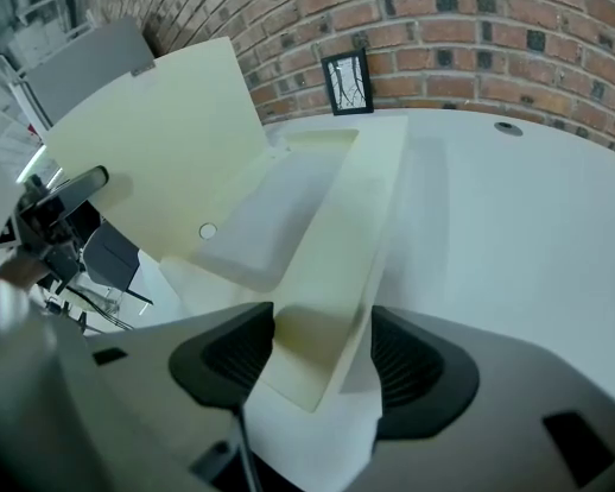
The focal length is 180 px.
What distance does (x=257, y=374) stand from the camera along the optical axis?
3.38 inches

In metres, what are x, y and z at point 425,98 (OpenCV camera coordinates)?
(0.265, -0.327, 0.272)

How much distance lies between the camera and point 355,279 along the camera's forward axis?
0.100 metres

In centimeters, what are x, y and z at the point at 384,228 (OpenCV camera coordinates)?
(4.8, -1.0, 10.7)

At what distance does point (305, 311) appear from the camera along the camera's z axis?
0.333 ft

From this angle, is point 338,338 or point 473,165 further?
point 473,165

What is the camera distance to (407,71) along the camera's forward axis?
0.798ft

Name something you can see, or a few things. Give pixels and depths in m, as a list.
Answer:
- cream pocket strip (323, 277): 0.105 m

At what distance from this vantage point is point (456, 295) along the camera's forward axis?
0.408 feet

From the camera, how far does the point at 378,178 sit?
120mm

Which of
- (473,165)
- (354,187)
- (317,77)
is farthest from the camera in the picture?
(317,77)

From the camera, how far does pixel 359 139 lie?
142 mm

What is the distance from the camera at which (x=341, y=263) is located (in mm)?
105

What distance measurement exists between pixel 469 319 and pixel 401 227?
110 millimetres

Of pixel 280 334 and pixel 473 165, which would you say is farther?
pixel 473 165

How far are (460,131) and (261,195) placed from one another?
373 mm

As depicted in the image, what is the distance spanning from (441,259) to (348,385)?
0.136 m

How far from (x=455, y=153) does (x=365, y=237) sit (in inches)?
9.59
